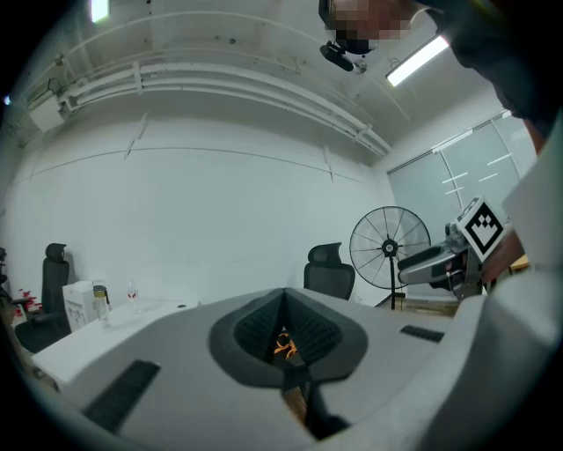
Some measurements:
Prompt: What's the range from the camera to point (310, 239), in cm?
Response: 139 cm

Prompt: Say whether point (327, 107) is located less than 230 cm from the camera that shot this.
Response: yes

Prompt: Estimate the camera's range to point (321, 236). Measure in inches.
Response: 57 in

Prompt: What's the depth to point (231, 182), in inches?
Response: 46 in

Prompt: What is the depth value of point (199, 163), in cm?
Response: 108 cm

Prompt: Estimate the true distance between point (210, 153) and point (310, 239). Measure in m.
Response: 1.35 m

